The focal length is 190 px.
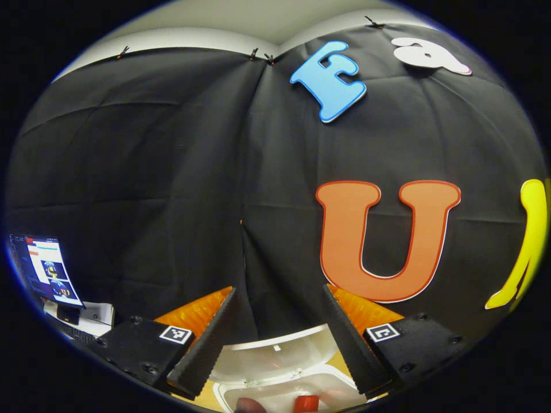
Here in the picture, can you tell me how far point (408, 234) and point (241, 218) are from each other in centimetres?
46.1

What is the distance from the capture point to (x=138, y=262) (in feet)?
1.459

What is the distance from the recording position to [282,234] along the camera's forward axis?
464 millimetres

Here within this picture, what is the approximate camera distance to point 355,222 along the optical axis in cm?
34.4

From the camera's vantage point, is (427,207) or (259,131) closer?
(427,207)

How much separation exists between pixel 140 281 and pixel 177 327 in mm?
588

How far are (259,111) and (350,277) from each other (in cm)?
61.5

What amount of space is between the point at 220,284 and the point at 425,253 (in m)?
0.582

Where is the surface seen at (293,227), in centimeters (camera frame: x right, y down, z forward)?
(4.4, 5.8, 44.6)

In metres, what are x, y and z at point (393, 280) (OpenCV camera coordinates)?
(0.225, 0.161, 0.272)

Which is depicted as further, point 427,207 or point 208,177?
point 208,177

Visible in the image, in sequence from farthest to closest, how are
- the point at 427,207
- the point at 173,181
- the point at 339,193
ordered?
the point at 173,181, the point at 339,193, the point at 427,207

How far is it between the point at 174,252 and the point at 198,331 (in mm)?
503

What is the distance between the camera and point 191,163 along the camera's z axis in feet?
1.657

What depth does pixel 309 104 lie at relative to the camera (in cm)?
45.0

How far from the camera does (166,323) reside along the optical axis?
0.241 ft

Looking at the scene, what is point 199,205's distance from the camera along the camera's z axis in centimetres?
51.9

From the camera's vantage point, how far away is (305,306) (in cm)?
41.8

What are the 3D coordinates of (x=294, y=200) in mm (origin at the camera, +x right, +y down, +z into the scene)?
(47, -17, 449)

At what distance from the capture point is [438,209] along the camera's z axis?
23.0cm

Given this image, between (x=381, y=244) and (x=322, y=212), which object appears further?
(x=322, y=212)

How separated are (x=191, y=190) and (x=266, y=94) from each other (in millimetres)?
452

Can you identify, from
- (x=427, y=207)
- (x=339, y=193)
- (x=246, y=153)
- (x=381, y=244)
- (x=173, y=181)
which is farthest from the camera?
(x=246, y=153)
